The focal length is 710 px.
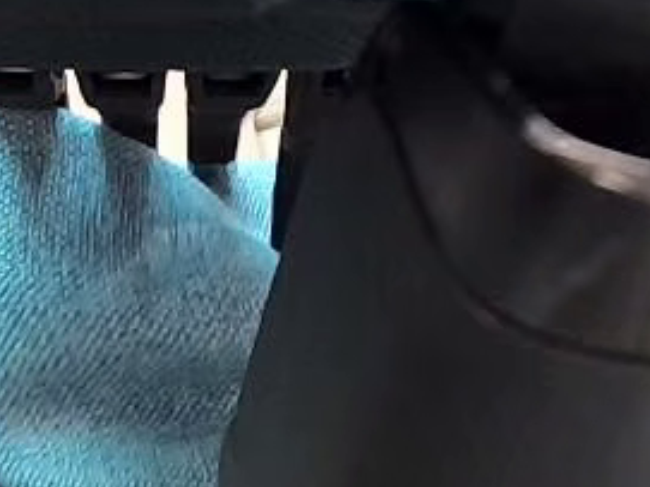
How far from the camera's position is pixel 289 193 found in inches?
4.34

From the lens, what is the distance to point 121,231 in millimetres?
119

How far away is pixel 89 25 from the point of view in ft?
0.195

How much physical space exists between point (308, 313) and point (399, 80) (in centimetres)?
2.1

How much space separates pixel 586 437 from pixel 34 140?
9.9 centimetres

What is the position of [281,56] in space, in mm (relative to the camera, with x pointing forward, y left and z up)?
(65, 4, 17)

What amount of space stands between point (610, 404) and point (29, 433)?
93mm

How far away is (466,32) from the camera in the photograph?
0.175ft

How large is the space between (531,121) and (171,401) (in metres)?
0.086

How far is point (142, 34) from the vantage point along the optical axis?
61mm

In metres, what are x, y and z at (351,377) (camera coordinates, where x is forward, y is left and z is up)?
(0.057, -0.002, -0.010)

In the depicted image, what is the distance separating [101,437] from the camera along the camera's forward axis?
0.112m

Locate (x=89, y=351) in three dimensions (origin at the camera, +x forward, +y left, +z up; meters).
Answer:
(0.113, 0.038, -0.018)

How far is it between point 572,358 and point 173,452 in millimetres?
80

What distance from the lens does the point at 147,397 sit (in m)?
0.115

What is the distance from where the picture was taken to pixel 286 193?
0.363 feet

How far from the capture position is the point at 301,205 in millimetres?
65
